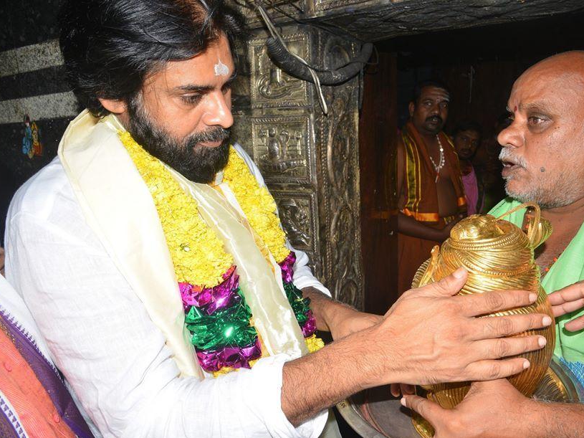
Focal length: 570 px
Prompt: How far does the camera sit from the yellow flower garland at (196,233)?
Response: 0.766 m

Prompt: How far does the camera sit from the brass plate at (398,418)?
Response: 0.737 m

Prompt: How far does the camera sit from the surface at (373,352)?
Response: 0.605 m

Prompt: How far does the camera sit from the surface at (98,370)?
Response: 0.615 m

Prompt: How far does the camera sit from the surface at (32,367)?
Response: 0.669 m

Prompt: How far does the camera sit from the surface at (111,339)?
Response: 0.618 m

